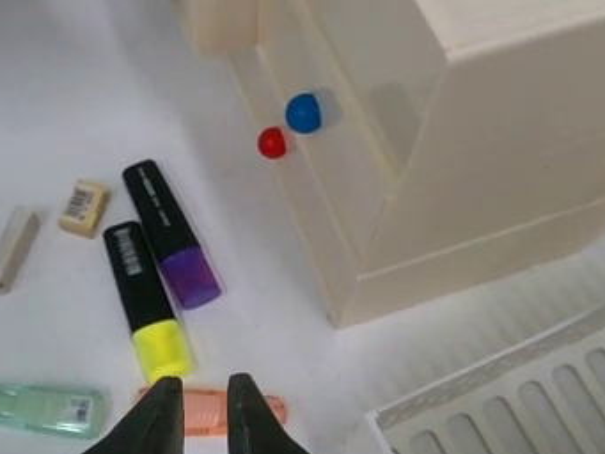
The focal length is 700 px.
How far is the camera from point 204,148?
0.474 m

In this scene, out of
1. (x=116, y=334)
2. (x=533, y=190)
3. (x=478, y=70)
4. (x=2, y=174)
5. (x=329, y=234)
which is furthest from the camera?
(x=2, y=174)

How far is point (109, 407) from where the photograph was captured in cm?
38.7

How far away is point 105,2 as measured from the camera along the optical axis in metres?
0.525

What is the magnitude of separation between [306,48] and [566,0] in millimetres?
133

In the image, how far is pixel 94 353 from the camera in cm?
40.1

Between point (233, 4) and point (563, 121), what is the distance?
183mm

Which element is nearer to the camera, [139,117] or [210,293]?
[210,293]

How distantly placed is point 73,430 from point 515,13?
29.8 centimetres

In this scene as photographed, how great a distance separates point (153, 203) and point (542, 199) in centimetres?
22.4

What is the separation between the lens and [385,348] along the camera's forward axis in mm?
420

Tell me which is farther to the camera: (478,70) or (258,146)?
(258,146)

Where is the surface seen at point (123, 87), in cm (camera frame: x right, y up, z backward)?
(-12.6, 9.7, -49.1)

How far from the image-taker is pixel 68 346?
0.402m

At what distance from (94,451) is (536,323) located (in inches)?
14.95

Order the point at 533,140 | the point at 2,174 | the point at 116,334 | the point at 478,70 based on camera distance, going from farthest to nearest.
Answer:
the point at 2,174 → the point at 116,334 → the point at 533,140 → the point at 478,70

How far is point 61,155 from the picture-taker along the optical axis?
462mm

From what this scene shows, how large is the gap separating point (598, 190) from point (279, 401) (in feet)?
0.651

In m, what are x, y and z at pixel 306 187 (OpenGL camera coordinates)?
(0.001, 0.022, -0.400)

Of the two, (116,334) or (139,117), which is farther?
(139,117)

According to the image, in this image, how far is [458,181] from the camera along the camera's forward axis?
28.9 cm

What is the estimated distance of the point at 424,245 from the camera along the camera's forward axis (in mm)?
346

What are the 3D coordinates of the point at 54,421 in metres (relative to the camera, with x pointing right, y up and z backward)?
(-0.138, -0.108, -0.371)
